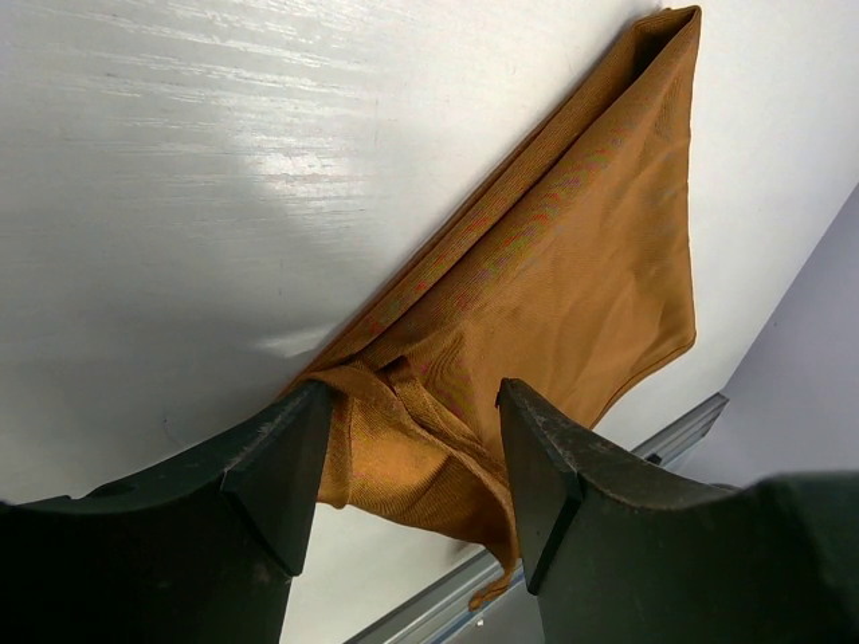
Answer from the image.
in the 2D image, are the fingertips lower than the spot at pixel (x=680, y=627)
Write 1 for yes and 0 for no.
0.
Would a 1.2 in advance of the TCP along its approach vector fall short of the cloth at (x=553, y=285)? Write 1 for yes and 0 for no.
1
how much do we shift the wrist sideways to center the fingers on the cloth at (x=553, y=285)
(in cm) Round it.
Right by 5 cm.
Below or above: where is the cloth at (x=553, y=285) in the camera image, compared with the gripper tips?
Above.
